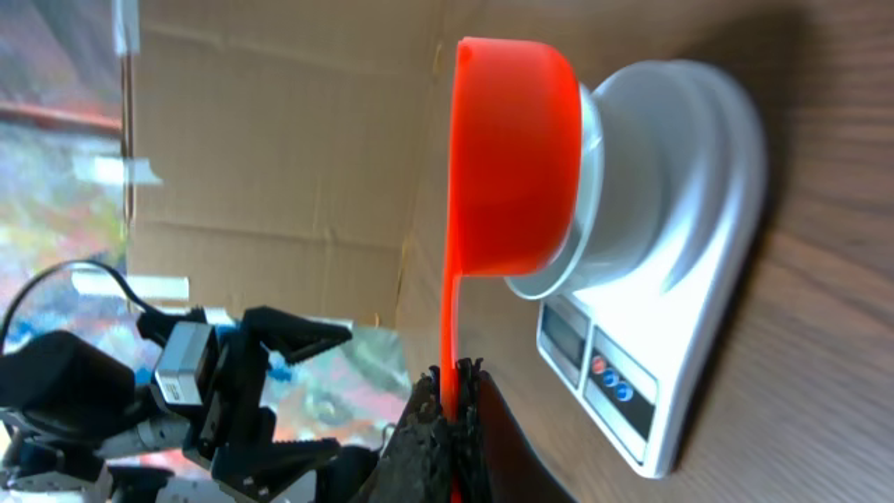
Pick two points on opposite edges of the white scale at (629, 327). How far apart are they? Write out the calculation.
Physical size ≈ 21.7 cm
Opposite edges: (610, 439), (694, 64)
Size in the image = sqrt((694 - 610)^2 + (439 - 64)^2) = 384 px
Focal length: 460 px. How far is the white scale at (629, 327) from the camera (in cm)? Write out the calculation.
Distance = focal length * physical size / size in the image = 460 * 21.7 / 384 = 26.0 cm
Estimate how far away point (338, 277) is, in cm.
108.2
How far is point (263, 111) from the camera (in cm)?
93.1
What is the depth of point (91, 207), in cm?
94.7
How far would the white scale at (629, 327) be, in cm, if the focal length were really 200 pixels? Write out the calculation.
Distance = focal length * physical size / size in the image = 200 * 21.7 / 384 = 11.3 cm
